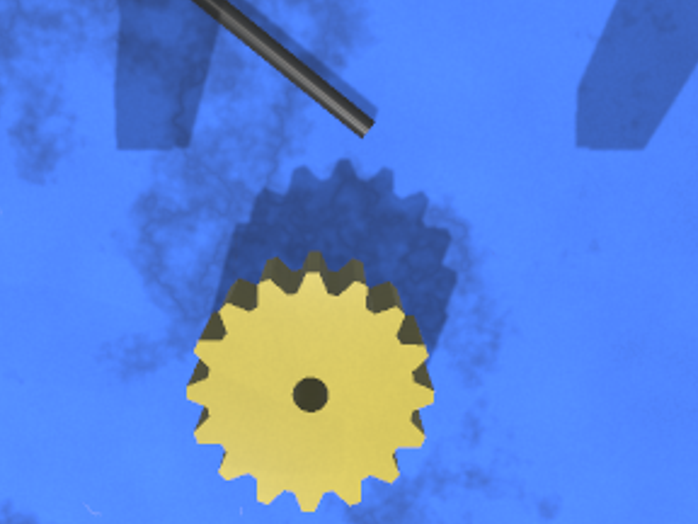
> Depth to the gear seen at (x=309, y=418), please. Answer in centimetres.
18.3 centimetres
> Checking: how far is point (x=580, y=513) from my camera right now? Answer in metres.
0.211 metres
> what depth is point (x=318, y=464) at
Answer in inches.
7.3 inches
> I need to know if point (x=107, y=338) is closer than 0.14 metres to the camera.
no
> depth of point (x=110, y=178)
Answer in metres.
0.198 metres
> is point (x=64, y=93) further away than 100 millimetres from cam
yes
